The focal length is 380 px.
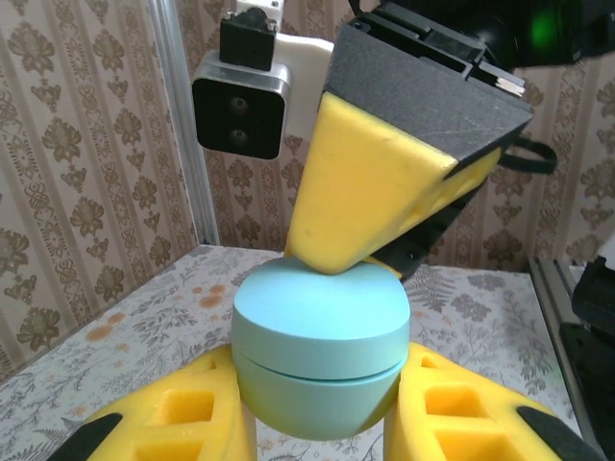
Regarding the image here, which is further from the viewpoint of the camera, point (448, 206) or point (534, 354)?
point (534, 354)

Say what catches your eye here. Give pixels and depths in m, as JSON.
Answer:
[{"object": "case", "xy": [322, 347], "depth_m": 0.066}]

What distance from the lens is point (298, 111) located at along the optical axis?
0.17 m

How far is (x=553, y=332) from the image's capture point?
513mm

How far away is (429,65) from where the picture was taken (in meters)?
0.10

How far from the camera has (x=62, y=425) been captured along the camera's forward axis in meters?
0.44

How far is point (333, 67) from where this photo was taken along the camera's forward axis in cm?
9.0

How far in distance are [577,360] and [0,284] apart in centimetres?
78.6

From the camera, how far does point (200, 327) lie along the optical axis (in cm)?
59.7

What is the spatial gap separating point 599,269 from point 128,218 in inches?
29.89

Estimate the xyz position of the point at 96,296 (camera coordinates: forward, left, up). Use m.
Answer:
(0.689, 0.397, -0.121)

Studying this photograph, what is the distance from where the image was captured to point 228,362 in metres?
0.08

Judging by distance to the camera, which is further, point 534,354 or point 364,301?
point 534,354

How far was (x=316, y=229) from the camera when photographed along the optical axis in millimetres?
86

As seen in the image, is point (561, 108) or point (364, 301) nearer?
point (364, 301)

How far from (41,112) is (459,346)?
715mm

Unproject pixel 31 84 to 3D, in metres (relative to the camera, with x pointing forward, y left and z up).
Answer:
(0.561, 0.423, 0.223)

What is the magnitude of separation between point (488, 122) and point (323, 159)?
4.1 cm
